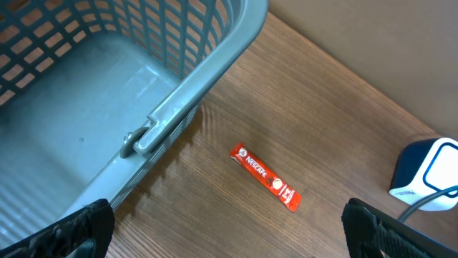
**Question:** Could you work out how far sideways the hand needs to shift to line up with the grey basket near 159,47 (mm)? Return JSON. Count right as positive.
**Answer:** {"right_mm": -112}

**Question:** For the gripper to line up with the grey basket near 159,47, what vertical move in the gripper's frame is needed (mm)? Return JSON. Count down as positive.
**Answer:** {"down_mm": -26}

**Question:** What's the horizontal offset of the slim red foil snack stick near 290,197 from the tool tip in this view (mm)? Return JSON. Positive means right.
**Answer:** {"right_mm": 110}

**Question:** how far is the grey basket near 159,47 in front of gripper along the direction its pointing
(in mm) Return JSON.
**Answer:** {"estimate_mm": 324}

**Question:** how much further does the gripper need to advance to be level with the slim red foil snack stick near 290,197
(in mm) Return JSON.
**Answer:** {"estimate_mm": 253}

